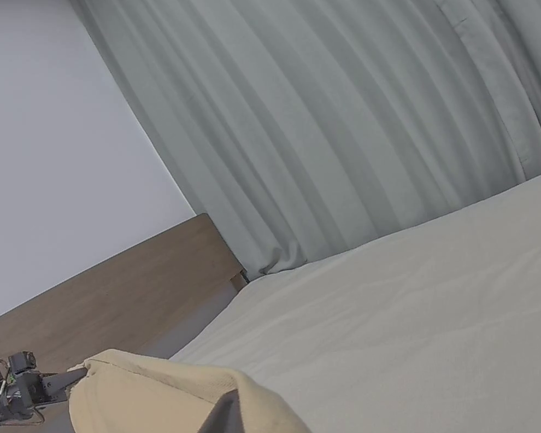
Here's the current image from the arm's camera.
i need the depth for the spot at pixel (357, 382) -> approx. 43.2 centimetres
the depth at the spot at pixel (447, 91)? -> approx. 86.5 centimetres
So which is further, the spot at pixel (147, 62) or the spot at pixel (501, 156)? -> the spot at pixel (147, 62)
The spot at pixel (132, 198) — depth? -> approx. 135.7 centimetres
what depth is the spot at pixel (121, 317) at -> approx. 99.5 centimetres
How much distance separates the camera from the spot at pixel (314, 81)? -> approx. 106.2 centimetres
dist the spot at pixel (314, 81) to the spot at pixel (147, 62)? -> approx. 94.7 centimetres
